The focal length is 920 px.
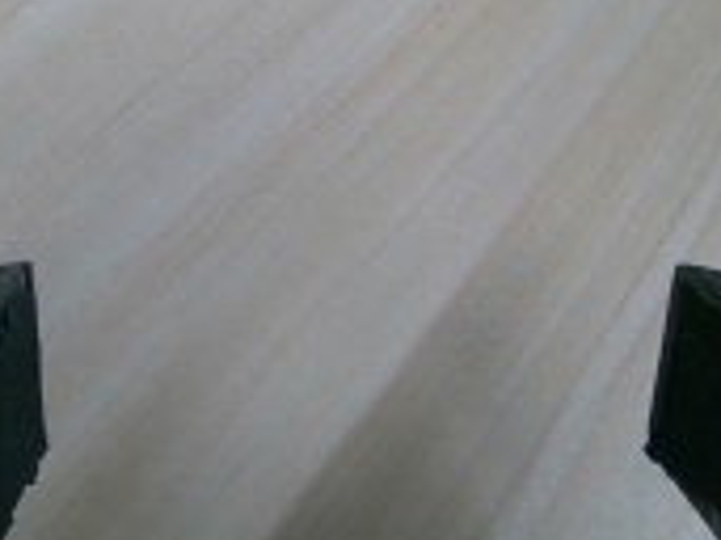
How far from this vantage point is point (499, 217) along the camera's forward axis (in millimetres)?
149

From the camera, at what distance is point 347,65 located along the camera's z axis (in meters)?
0.153

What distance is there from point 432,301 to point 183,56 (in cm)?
5.6

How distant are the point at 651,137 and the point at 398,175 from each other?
45 mm

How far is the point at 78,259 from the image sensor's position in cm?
13.2

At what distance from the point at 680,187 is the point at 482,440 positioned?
5.7cm

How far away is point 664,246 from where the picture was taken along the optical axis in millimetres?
153

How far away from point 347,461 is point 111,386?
0.035m

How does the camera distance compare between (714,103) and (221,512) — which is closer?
(221,512)

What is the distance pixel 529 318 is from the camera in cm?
14.3

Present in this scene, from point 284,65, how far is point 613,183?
0.188 feet

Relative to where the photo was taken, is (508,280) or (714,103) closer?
(508,280)

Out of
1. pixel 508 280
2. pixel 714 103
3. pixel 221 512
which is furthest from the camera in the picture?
pixel 714 103

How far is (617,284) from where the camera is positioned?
0.149m

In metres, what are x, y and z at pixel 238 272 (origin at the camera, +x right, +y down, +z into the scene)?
(-0.019, 0.000, 0.137)

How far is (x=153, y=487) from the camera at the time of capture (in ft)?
0.405

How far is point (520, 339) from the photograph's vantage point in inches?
5.59

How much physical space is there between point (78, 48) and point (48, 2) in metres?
0.010

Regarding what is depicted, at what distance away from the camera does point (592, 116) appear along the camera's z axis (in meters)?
0.159

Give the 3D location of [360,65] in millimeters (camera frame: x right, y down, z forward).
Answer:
(0, -34, 153)

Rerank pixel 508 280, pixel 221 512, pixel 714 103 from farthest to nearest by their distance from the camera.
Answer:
pixel 714 103 → pixel 508 280 → pixel 221 512

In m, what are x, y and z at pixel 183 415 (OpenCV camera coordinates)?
(-0.025, 0.021, 0.127)

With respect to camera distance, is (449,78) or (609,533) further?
(449,78)
